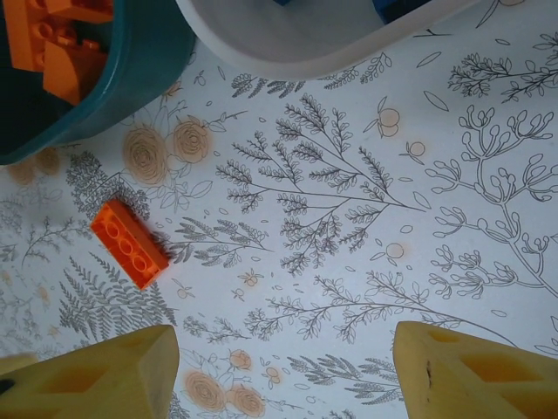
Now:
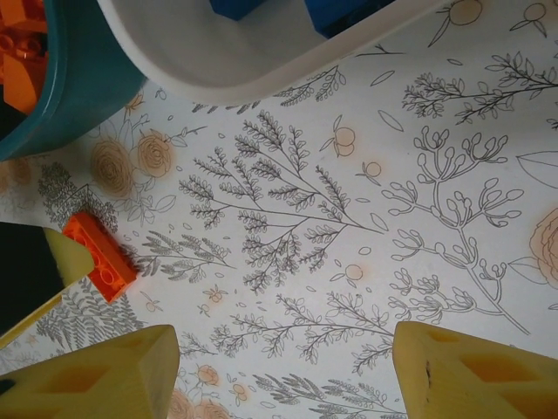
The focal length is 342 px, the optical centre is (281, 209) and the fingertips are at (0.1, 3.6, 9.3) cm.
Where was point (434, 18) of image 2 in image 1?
[486, 1]
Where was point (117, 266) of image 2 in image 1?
[150, 253]
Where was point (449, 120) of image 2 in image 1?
[495, 98]
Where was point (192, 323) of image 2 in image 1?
[225, 308]
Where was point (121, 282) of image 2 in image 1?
[154, 269]
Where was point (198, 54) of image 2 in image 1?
[257, 34]
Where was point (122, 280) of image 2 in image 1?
[155, 267]
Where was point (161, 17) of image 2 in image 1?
out of view
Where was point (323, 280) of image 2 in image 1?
[362, 260]
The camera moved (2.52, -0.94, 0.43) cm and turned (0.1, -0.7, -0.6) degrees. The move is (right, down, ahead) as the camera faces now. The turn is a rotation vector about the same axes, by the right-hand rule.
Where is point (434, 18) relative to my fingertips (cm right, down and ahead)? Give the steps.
Same point in image 1: (486, 1)
Lens distortion: small
With the camera's turn undone = (486, 1) rotated by (-0.1, 0.7, 0.6) degrees = (494, 2)
Disparity in x = 494 − 434 = 60 px
Pixels from centre = 494 − 281 = 213 px
Depth = (focal length × move right − pixels from centre × move ahead) / disparity = (342 × 2.52 − 213 × 0.43) / 60 = (861.84 − 91.59) / 60 = 770.25 / 60 = 12.8 cm
Right of the camera = (x − centre x) × depth / focal length = (434 − 281) × 12.8 / 342 = 5.7 cm
Down from the camera = (y − centre y) × depth / focal length = (18 − 209) × 12.8 / 342 = -7.1 cm
Offset = (right, down, depth) − fingertips = (5.7, -7.1, 12.8) − (0.1, 3.6, 9.3) = (5.6, -10.7, 3.5) cm
Is that point where the fingertips would close? no
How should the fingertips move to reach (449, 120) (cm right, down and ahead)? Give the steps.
Same point in image 1: (495, 98)
Lens distortion: small
With the camera's turn undone = (495, 98) rotated by (-0.1, 0.7, 0.6) degrees = (502, 100)
Disparity in x = 502 − 449 = 53 px
Pixels from centre = 502 − 281 = 221 px
Depth = (focal length × move right − pixels from centre × move ahead) / disparity = (342 × 2.52 − 221 × 0.43) / 53 = (861.84 − 95.03) / 53 = 766.81 / 53 = 14.5 cm
Right of the camera = (x − centre x) × depth / focal length = (449 − 281) × 14.5 / 342 = 7.1 cm
Down from the camera = (y − centre y) × depth / focal length = (120 − 209) × 14.5 / 342 = -3.8 cm
Offset = (right, down, depth) − fingertips = (7.1, -3.8, 14.5) − (0.1, 3.6, 9.3) = (7.0, -7.4, 5.2) cm
Is that point where the fingertips would close? no
